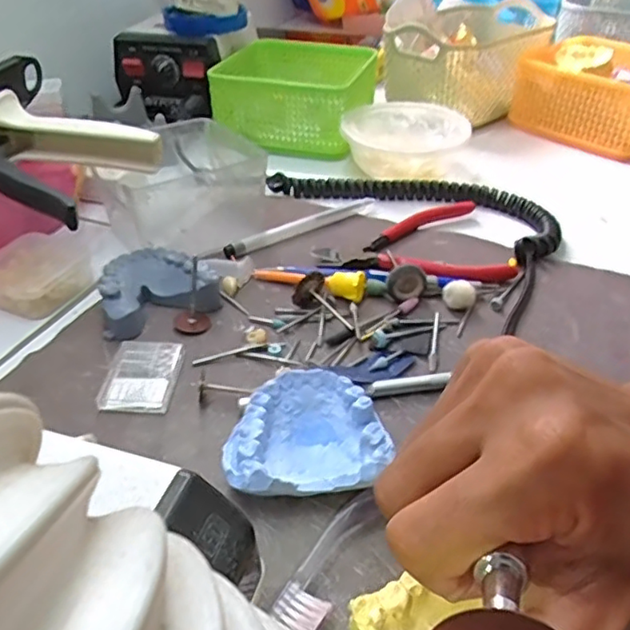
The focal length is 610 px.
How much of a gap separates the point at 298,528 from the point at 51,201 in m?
0.206

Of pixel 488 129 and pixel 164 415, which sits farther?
pixel 488 129

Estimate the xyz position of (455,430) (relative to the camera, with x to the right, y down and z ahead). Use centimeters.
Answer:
(4.0, 3.3, 17.1)

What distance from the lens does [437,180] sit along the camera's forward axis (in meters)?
0.479

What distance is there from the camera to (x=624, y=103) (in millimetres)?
501

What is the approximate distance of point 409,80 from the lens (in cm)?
57.2

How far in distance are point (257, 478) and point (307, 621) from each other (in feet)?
0.185

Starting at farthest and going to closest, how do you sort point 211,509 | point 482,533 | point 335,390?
point 335,390, point 211,509, point 482,533

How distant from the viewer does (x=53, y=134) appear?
0.372 metres

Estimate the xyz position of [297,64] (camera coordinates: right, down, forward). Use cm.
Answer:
(-1.8, -25.0, 60.5)

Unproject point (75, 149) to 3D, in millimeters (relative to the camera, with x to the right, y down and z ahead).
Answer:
(-150, -104, 380)

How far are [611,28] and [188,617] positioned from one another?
0.725 m

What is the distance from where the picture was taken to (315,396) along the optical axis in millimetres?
278

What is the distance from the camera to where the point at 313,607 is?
0.696 ft

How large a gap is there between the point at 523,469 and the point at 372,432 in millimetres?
108

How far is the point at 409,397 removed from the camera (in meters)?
0.305

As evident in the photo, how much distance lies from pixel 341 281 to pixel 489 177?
332mm

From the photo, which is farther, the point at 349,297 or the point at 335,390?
the point at 349,297

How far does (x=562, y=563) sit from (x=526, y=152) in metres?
0.512

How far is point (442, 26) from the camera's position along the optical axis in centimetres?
63.6

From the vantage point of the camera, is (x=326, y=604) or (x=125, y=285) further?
(x=125, y=285)

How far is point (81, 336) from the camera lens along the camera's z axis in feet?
1.119

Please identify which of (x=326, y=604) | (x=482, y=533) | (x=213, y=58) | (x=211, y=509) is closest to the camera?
(x=482, y=533)
